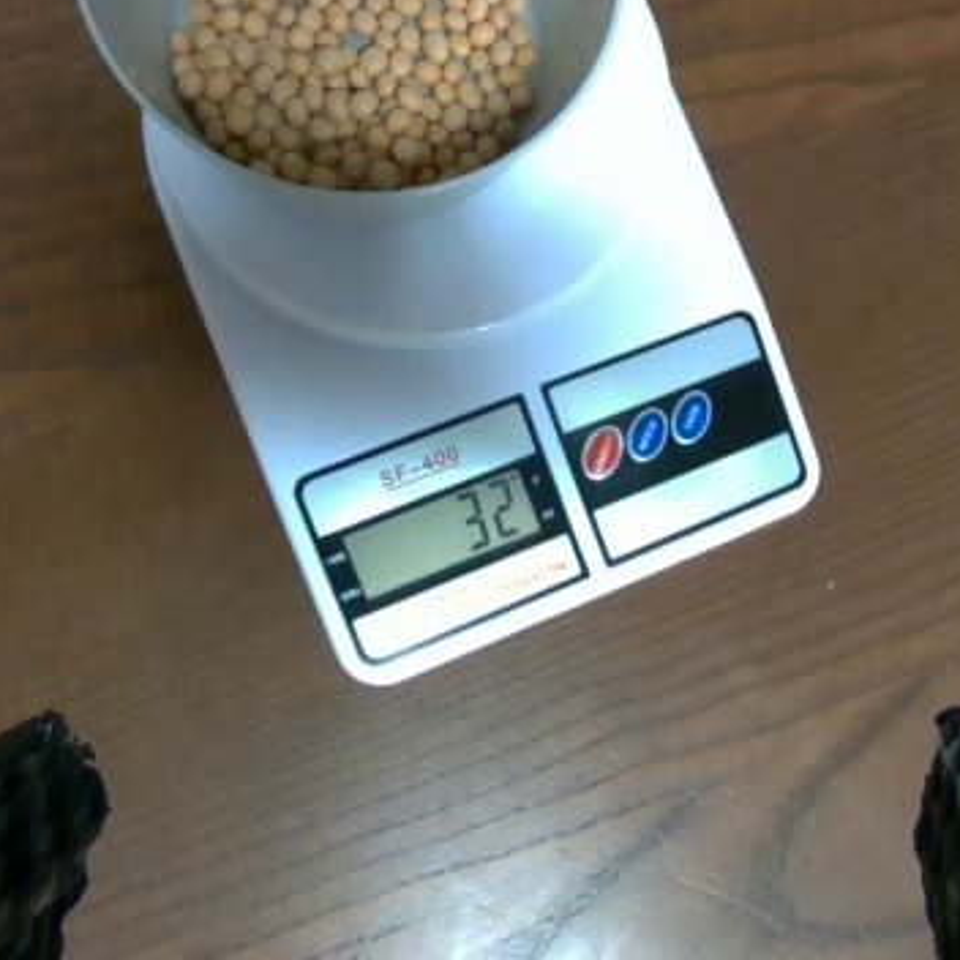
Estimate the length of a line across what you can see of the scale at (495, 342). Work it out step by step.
Actual span ≈ 15.0 cm
Edges: (214, 340), (698, 154)
Span in the image = √((698 − 214)² + (340 − 154)²) = 519 px
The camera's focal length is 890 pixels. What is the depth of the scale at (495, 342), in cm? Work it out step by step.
Distance = focal length × actual span ÷ span in the image = 890 × 15.0 ÷ 519 = 25.7 cm
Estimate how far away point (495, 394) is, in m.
0.248
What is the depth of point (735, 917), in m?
0.264
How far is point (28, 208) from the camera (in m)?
0.257
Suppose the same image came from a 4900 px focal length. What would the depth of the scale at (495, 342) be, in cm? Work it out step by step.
Distance = focal length × actual span ÷ span in the image = 4900 × 15.0 ÷ 519 = 141.6 cm
